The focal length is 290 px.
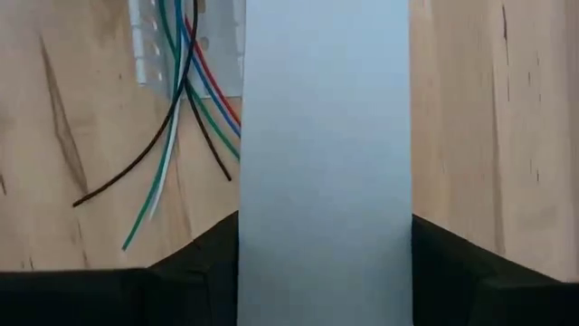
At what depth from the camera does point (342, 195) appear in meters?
0.08

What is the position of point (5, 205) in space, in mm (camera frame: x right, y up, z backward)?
(-156, -22, -159)

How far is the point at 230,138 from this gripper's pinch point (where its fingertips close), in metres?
0.09

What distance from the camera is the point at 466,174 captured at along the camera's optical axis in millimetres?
198

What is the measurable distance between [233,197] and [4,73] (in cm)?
13.7

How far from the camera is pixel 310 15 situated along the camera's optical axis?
8.4cm

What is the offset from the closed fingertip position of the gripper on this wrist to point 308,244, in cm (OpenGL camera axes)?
(-0.6, -0.4, 2.8)

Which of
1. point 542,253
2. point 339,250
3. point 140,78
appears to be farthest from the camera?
point 542,253

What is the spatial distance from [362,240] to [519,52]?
0.20 metres

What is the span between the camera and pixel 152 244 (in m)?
0.17

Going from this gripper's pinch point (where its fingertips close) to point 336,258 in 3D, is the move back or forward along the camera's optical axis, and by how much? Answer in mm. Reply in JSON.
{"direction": "back", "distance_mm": 28}

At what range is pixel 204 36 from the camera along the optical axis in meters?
0.17

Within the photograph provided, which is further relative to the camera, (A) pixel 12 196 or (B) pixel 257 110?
(A) pixel 12 196

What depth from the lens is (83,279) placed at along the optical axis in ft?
0.12

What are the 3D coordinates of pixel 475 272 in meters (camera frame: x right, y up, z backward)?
(0.039, -0.023, -0.061)

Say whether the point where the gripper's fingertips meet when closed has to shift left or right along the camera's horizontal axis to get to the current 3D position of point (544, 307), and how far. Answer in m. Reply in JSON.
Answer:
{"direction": "right", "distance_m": 0.030}

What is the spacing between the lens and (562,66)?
0.653 feet

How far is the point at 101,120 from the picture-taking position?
0.531ft

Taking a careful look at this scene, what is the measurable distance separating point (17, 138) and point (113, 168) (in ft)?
0.17

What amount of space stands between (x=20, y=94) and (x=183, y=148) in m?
0.09

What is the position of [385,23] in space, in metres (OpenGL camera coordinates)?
(0.027, 0.041, -0.084)

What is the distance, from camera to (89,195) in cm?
16.5

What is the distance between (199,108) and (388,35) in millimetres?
117

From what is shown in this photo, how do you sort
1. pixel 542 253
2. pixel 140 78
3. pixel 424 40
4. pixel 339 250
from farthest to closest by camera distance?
pixel 542 253 → pixel 424 40 → pixel 140 78 → pixel 339 250

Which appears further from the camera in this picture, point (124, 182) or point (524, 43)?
point (524, 43)

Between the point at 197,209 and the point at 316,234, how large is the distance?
0.369ft

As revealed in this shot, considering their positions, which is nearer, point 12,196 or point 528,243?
point 12,196
